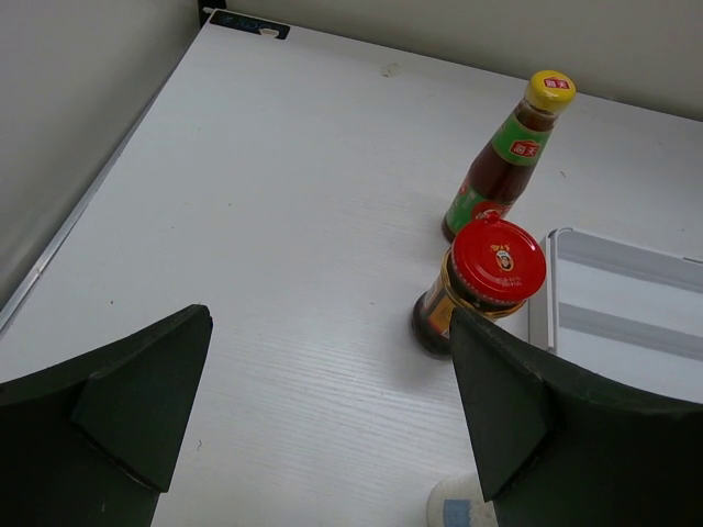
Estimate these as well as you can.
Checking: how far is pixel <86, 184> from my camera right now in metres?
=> 0.489m
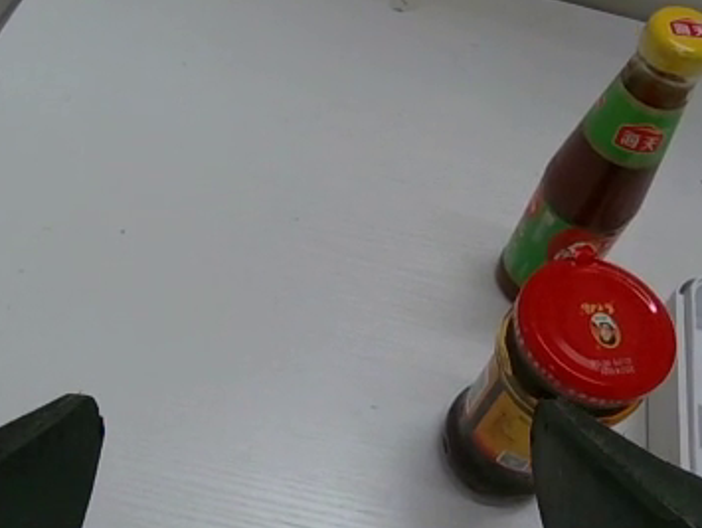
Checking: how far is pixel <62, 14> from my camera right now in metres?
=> 0.563m
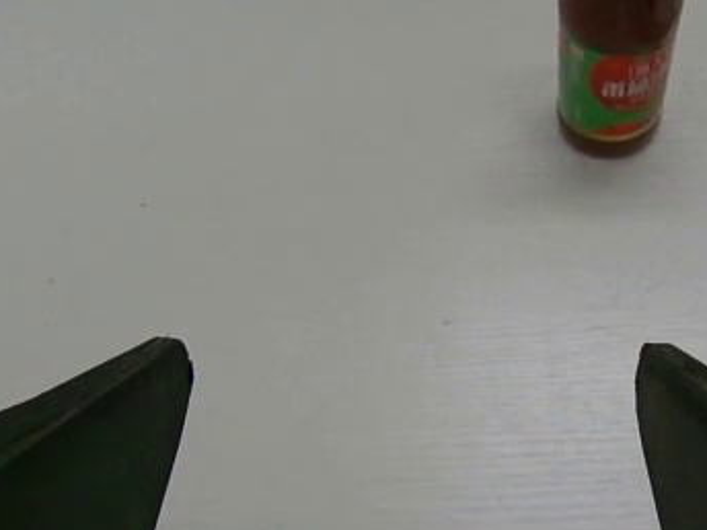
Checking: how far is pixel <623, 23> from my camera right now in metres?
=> 0.319m
